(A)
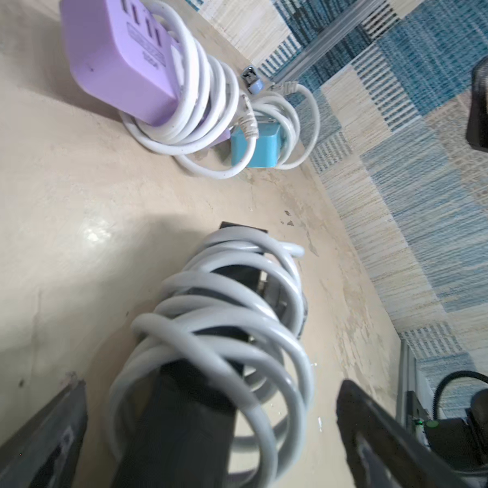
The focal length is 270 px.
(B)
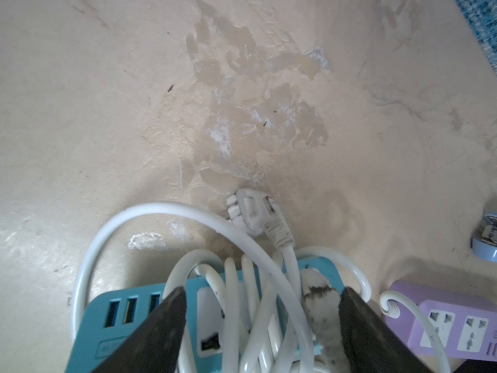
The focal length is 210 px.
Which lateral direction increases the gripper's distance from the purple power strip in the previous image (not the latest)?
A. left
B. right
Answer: B. right
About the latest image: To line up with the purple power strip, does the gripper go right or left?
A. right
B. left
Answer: A. right
